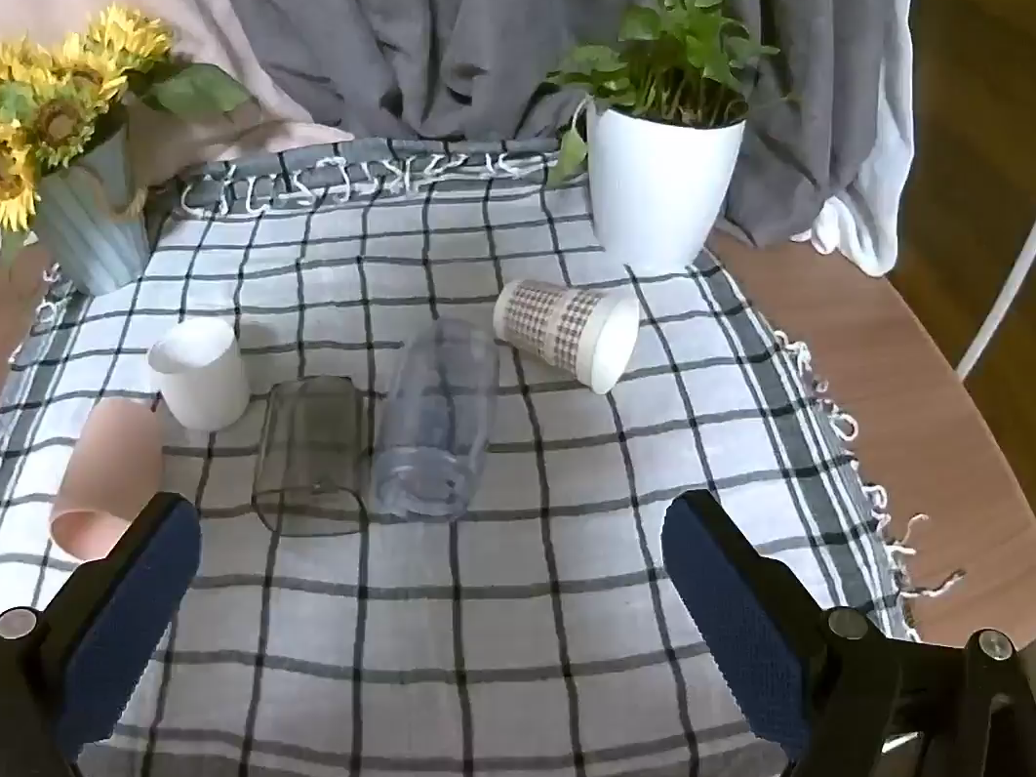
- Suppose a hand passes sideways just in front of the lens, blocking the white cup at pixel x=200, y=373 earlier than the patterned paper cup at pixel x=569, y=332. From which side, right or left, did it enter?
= left
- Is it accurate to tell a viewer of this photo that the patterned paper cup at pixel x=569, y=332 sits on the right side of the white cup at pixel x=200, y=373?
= yes
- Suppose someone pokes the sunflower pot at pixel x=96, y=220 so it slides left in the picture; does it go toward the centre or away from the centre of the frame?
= away from the centre
